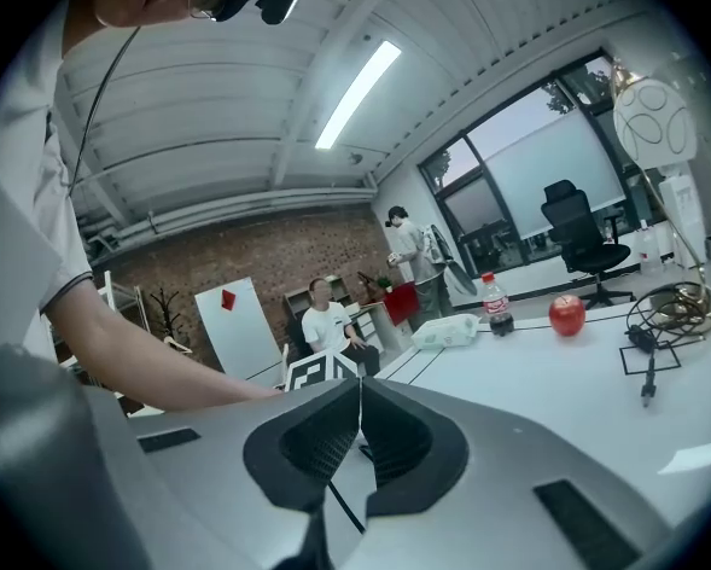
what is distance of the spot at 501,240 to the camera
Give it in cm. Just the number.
220.6
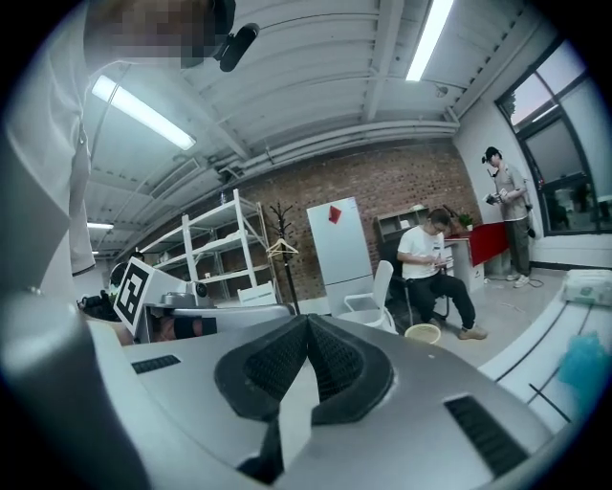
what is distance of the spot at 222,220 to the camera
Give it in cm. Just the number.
209.6
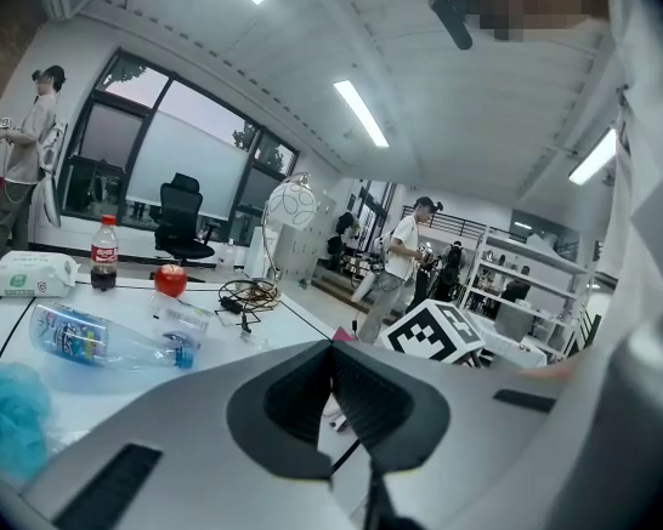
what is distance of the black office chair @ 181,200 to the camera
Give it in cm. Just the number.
155.8
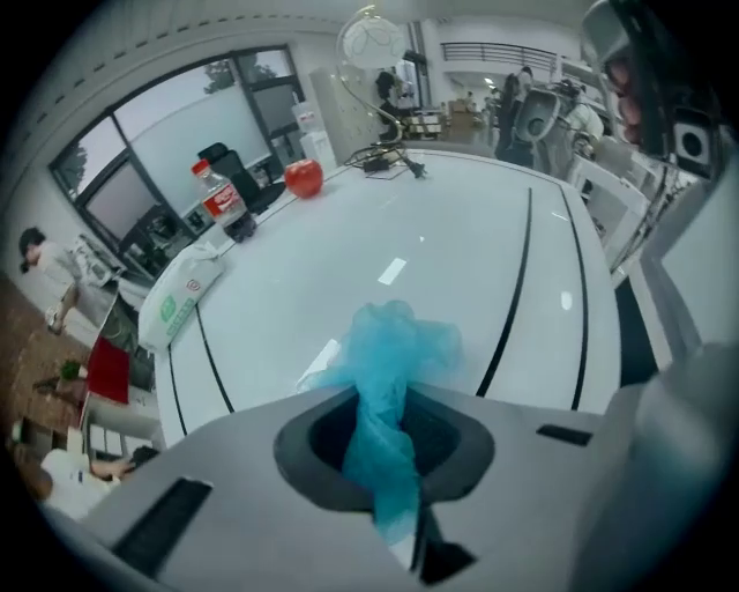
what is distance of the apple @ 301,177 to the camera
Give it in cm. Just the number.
28.1
